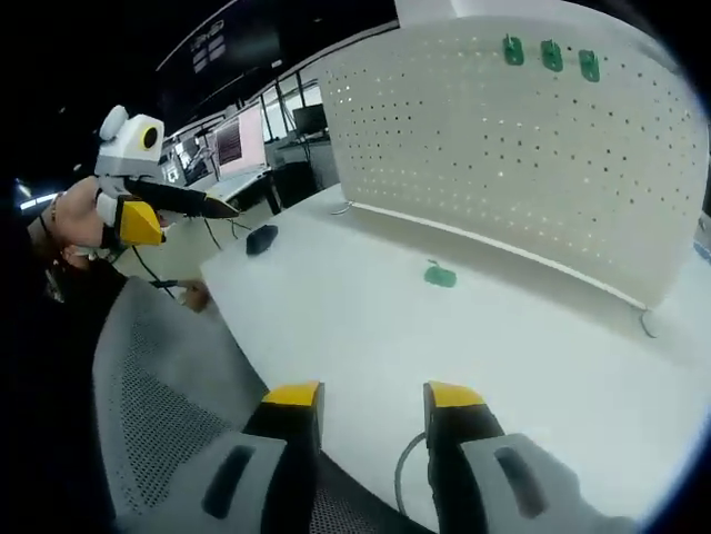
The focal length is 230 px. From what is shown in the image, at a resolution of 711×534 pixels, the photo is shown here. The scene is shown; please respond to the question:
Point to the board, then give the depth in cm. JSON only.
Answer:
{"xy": [444, 145], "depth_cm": 31.4}

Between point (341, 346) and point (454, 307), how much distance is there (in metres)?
0.145

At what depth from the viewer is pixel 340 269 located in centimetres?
37.3

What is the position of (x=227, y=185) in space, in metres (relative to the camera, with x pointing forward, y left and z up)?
(0.651, 0.484, 0.299)

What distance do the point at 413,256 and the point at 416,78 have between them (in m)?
0.292

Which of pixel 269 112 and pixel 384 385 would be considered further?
pixel 269 112

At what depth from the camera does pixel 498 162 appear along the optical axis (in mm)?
273

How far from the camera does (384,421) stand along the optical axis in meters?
0.187

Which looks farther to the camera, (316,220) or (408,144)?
(316,220)

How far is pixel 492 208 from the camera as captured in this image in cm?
32.4

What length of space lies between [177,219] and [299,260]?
0.780 ft

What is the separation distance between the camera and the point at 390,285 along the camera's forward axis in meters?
0.327

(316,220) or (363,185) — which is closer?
(363,185)

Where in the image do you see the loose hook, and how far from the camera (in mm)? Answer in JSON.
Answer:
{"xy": [440, 274], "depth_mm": 315}

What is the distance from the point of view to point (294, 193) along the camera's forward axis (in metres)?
2.510

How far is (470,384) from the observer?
0.652 feet

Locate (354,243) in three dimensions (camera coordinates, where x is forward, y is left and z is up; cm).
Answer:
(42.9, 2.7, 5.5)

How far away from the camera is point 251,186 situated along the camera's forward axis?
2.006 ft

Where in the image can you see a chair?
(167, 412)

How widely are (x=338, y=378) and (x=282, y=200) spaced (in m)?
2.847

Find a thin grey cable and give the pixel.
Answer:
(399,477)
